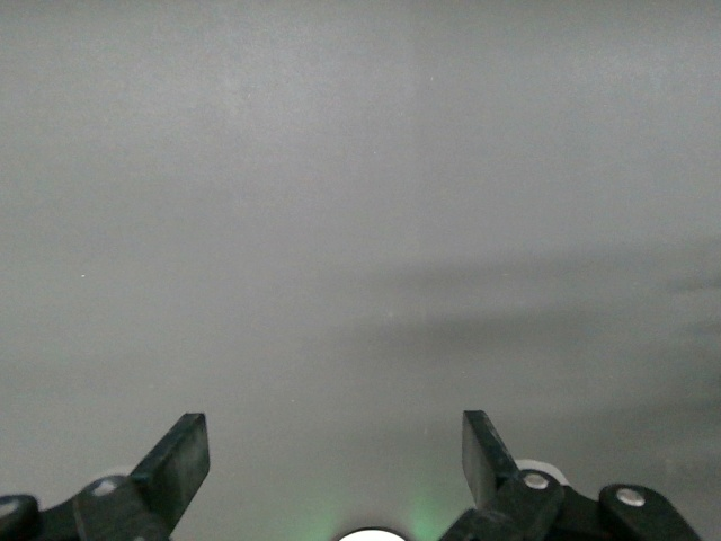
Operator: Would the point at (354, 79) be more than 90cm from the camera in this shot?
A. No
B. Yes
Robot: A.
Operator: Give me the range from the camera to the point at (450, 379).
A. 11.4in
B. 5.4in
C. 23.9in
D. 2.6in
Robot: C.
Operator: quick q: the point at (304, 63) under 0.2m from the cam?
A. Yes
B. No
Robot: B.
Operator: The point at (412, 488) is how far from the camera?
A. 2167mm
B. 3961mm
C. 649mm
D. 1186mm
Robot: C.
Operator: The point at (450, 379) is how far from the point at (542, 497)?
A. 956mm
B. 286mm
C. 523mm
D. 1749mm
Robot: C.
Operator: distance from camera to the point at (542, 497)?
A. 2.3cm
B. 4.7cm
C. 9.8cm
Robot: C.
